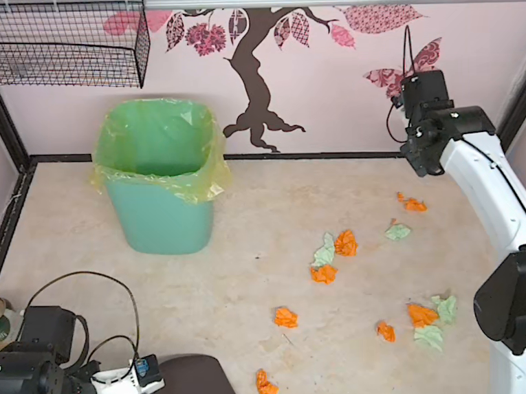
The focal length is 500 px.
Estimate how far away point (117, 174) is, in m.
0.841
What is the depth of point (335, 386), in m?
0.881
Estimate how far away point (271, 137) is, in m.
1.232
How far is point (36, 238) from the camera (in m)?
1.082
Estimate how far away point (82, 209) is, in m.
1.121
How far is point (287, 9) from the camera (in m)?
0.990
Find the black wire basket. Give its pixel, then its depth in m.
(106, 45), 0.819 m
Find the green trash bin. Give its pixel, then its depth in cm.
(160, 161), 102.9 cm
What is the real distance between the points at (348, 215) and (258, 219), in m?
0.205
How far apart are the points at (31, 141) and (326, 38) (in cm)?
77.2
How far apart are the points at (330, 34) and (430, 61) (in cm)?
24.3
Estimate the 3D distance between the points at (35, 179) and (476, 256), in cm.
101.6
